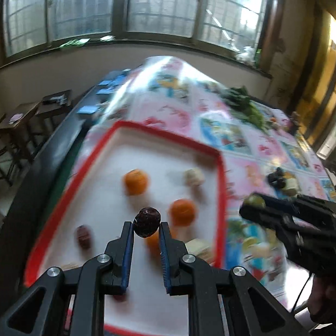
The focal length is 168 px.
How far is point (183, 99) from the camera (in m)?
0.407
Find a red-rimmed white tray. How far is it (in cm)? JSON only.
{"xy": [126, 125], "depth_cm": 29.2}
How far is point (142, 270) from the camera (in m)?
0.175
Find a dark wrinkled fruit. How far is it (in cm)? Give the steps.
Location: (147, 222)
Endpoints: (139, 236), (154, 208)
Apparent size = √((154 − 139)² + (236 − 208)²) = 32 px
True size ≈ 2.3 cm
Distance from the camera = focal length × true size ÷ apparent size = 168 × 2.3 ÷ 32 = 12.1 cm
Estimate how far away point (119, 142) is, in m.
0.295
